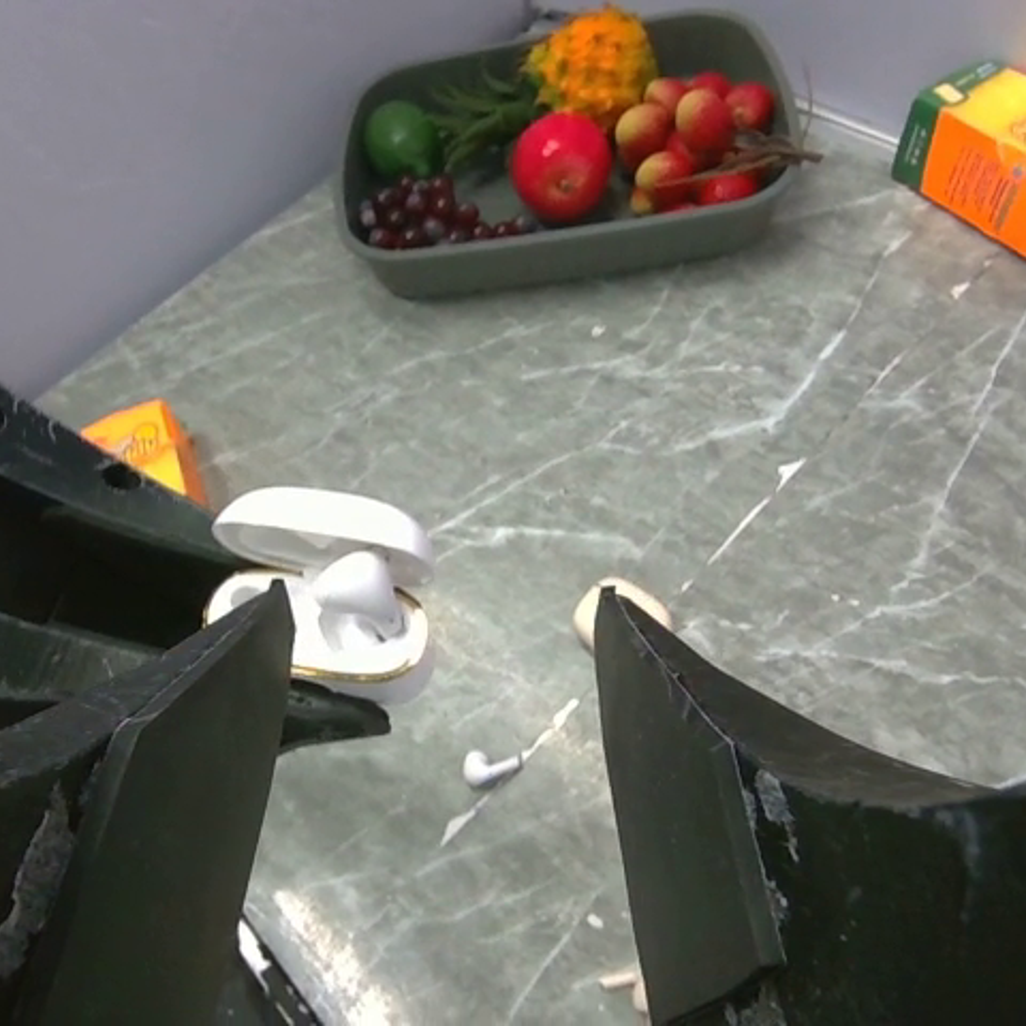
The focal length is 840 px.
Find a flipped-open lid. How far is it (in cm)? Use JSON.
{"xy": [285, 529], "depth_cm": 19.0}
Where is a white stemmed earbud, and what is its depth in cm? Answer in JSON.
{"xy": [479, 770], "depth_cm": 46.5}
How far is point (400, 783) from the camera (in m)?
0.481
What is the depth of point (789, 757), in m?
0.076
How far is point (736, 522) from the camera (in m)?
0.526
